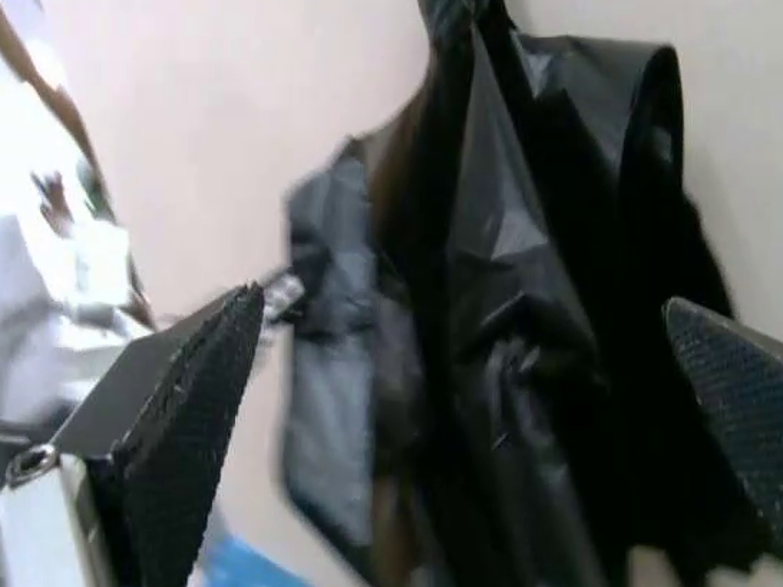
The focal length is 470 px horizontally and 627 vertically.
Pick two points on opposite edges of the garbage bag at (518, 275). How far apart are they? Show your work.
True size ≈ 25.5 cm
Edge pixels: (307, 294), (713, 258)
Size in pixels = √((713 − 307)² + (294 − 258)²) = 408 px
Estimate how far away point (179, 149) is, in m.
0.567
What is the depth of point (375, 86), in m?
0.431
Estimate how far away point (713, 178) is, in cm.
32.6
